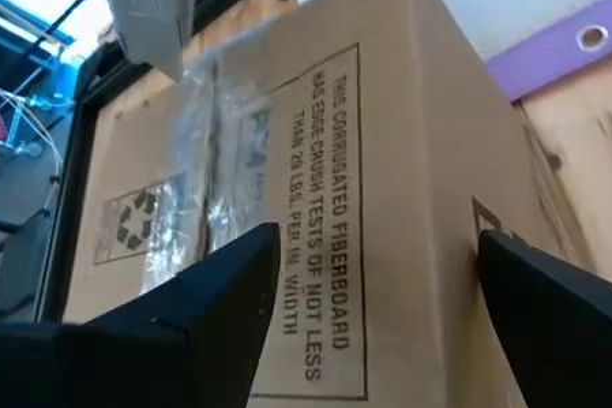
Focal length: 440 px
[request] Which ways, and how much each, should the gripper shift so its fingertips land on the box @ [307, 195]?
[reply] Left: 0.019 metres; up: 0.009 metres; forward: 0.012 metres
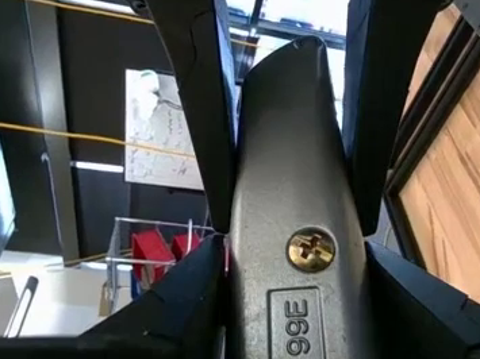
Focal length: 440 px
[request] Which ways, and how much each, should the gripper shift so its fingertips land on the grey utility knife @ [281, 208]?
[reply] Left: 0.004 metres; up: 0.019 metres; back: 0.011 metres
